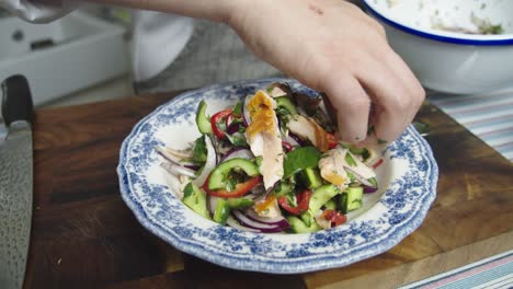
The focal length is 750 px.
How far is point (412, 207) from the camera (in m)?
0.61
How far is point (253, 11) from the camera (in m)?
0.64
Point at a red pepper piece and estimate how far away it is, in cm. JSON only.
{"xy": [300, 203], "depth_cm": 63.6}
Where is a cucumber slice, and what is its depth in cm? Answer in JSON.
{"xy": [226, 170], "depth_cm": 63.2}
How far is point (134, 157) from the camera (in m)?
0.67
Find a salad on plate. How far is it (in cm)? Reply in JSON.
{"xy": [273, 165], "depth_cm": 62.5}
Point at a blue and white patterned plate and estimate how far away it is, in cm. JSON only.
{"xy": [260, 247], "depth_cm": 57.1}
